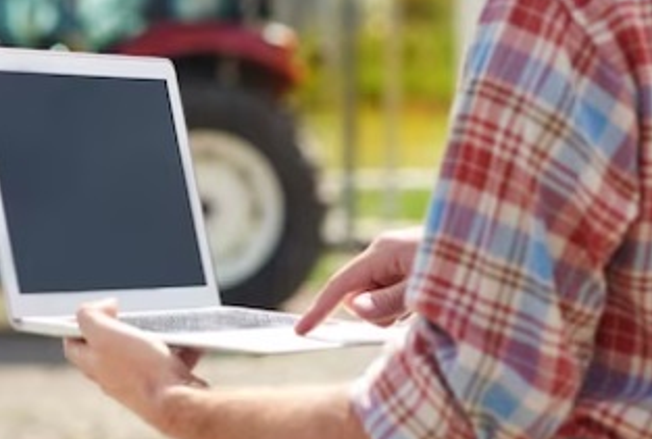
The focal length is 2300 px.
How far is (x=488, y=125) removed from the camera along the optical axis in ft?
4.03

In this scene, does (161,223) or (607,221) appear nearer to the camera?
(607,221)

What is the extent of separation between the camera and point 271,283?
9634mm

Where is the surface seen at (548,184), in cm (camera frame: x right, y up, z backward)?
(12, 2, -121)

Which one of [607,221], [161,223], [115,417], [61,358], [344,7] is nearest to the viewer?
[607,221]

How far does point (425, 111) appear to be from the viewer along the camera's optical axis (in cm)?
1932

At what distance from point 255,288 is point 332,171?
5.42 meters

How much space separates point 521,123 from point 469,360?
128 millimetres

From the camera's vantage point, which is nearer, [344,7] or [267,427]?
[267,427]

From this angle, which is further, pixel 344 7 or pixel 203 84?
pixel 344 7

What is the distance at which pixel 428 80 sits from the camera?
21942 mm

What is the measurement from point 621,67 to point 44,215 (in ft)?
1.76

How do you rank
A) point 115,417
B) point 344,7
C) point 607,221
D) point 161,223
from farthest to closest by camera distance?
point 344,7 > point 115,417 > point 161,223 > point 607,221

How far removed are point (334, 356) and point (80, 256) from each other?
632cm

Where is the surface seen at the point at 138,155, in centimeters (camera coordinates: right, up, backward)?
(-14, 5, -168)

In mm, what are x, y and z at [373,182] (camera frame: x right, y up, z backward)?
(346, 271, -16677)

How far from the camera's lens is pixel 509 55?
1.22m

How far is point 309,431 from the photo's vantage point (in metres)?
1.30

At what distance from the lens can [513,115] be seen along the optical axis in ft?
4.00

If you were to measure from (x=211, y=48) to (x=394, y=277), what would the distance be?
809 centimetres

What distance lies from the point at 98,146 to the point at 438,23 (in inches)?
922

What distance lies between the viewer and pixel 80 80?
5.46 feet

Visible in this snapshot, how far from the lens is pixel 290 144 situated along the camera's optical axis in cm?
946
